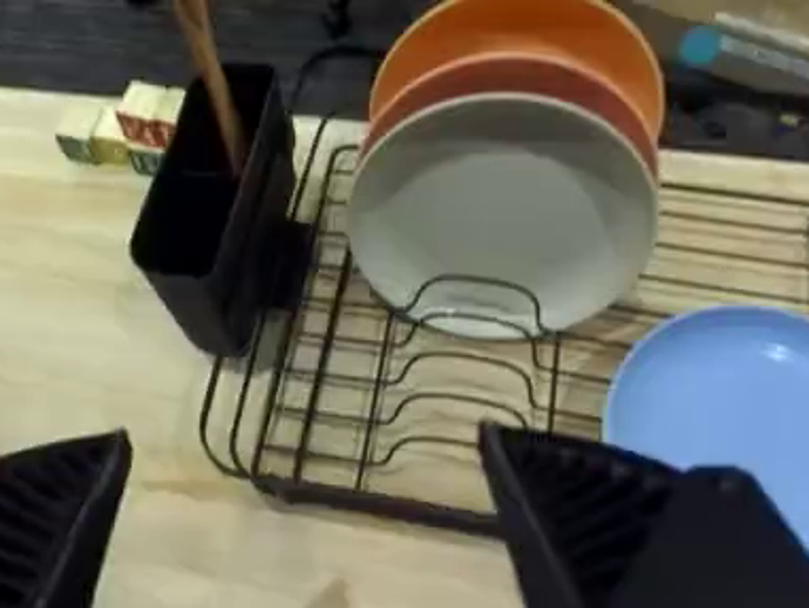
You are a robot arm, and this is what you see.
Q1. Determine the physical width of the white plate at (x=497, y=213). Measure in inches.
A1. Approximately 6.8in

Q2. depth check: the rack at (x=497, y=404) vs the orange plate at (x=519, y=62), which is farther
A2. The rack

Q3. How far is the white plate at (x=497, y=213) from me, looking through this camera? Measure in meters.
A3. Approximately 0.465m

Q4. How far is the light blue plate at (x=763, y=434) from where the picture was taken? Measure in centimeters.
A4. Approximately 45.5cm

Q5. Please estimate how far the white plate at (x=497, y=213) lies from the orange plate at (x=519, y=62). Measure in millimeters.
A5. Approximately 92mm

